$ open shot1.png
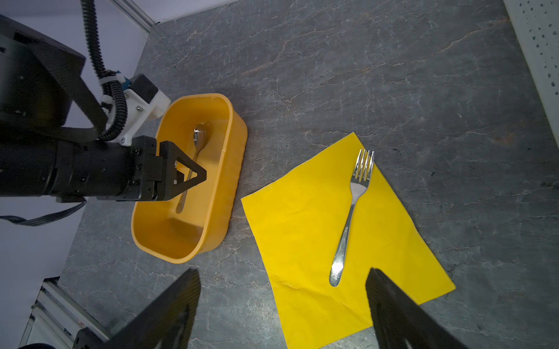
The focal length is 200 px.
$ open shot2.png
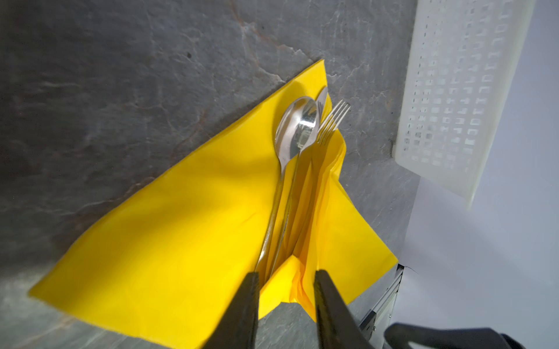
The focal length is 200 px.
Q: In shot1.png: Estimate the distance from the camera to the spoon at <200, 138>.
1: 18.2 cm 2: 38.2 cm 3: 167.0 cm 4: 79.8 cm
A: 2
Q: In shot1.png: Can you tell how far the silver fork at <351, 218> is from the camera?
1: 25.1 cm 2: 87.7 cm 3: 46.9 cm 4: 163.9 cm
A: 1
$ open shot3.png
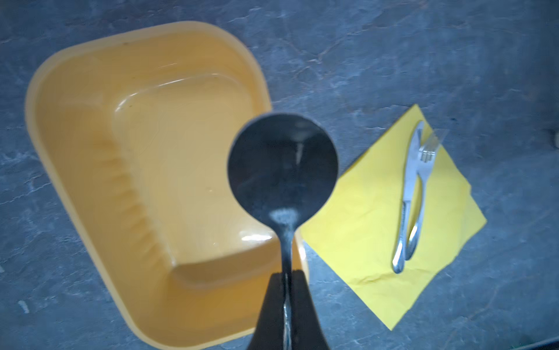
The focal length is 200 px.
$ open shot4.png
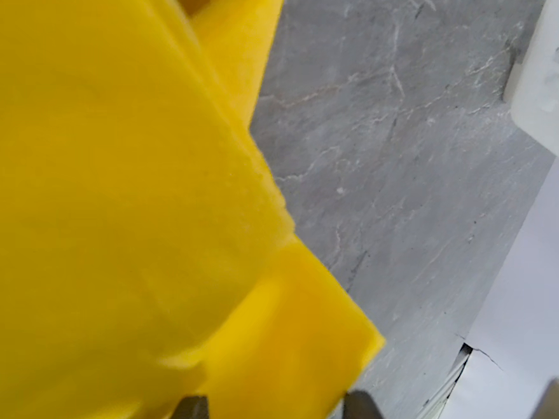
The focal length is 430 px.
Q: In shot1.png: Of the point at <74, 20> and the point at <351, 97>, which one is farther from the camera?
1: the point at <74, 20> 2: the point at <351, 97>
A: 1
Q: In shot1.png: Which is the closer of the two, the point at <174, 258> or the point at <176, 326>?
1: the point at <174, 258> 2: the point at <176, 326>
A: 2
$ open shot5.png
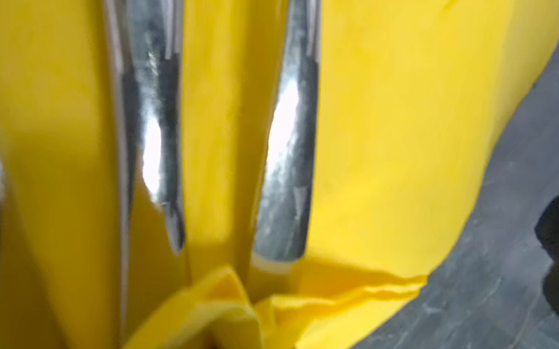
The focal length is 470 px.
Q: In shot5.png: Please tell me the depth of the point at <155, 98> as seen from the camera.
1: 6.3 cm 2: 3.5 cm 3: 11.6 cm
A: 1
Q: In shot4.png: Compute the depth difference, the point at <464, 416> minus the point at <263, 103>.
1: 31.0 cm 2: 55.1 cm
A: 2
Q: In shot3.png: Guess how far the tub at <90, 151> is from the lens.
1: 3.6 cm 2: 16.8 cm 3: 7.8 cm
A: 2
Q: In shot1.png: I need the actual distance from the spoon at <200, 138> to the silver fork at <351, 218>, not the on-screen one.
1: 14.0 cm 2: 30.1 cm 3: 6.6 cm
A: 2
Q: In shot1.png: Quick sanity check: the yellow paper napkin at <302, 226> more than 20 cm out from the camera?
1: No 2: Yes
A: 2
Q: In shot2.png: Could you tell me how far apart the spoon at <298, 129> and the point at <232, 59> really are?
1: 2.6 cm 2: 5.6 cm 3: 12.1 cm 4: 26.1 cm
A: 2
